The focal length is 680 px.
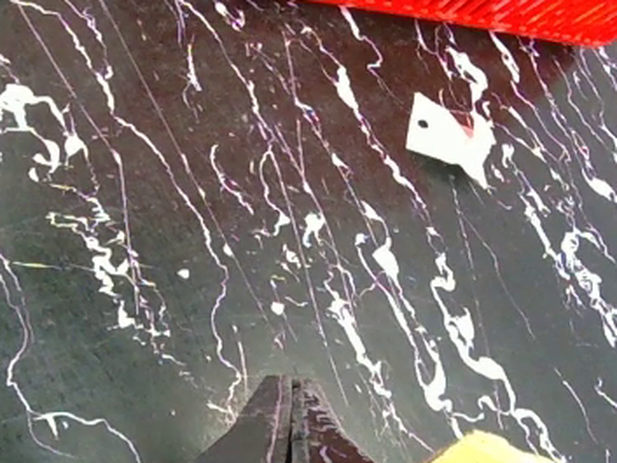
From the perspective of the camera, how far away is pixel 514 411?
0.385 metres

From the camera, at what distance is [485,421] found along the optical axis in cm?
36.9

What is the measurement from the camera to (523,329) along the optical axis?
1.369 ft

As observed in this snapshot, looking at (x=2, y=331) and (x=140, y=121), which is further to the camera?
(x=140, y=121)

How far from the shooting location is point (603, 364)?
0.448m

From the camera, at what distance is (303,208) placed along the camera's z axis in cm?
36.0

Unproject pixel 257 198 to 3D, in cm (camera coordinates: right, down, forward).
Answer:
(-2.6, -1.6, 34.7)

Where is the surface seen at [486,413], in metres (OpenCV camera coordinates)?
(0.099, 0.101, 0.372)

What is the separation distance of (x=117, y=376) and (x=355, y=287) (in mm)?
137

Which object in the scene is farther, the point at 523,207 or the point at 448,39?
the point at 448,39

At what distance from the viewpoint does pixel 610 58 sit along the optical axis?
630 millimetres

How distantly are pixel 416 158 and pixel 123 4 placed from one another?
7.43 inches

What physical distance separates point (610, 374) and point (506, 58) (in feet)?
0.807

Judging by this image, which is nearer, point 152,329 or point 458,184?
point 152,329

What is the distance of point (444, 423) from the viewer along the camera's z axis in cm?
35.2

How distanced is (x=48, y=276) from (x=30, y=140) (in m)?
0.062

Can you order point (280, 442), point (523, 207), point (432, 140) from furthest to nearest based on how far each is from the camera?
point (523, 207), point (432, 140), point (280, 442)

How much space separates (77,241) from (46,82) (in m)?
0.077

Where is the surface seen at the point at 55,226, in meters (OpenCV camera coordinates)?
(-0.105, -0.002, 0.282)

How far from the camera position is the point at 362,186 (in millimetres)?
391

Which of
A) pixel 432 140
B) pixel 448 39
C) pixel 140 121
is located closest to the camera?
pixel 140 121

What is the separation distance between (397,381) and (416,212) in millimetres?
108

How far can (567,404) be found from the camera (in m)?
0.412
